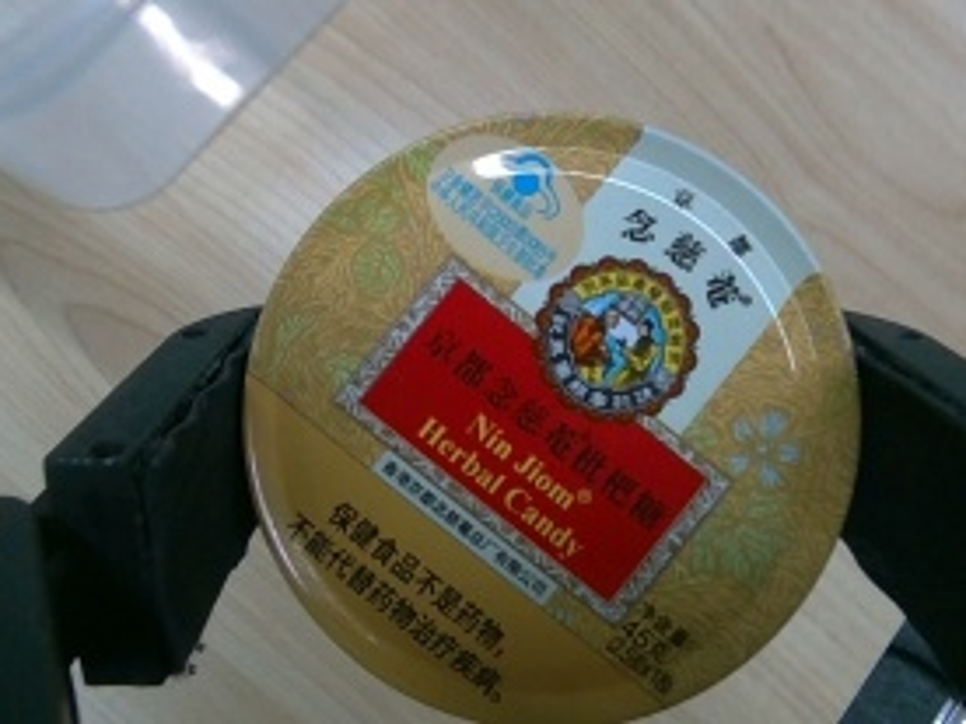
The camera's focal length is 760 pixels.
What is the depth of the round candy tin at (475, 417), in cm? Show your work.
True size ≈ 6.3 cm
Edges: (250, 417), (855, 417)
Size in the image = 855 − 250 = 605 px
Depth = focal length × true size / size in the image = 760 × 6.3 / 605 = 7.9 cm
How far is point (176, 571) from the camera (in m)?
0.07
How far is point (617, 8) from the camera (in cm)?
26.1
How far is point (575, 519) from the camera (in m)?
0.08
